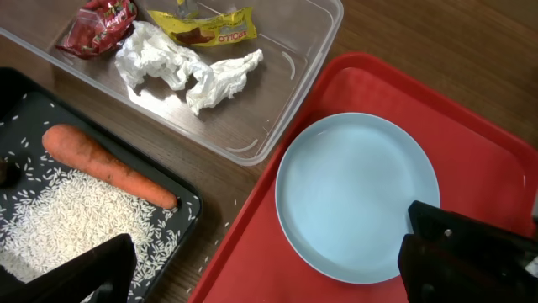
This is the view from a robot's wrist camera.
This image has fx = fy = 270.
The carrot at (x=70, y=146) — how far ahead of the fingertips along the approach axis?
Answer: 0.179 meters.
The black tray at (x=29, y=102): nearer than 0.2 meters to the end effector's fingertips? True or false?
Answer: False.
Does the plate at (x=356, y=169) lie on the left-hand or right-hand side of the gripper?
Answer: Right.
does the gripper need to shift right to line up with the carrot at (x=70, y=146)
True or false?
Answer: False.
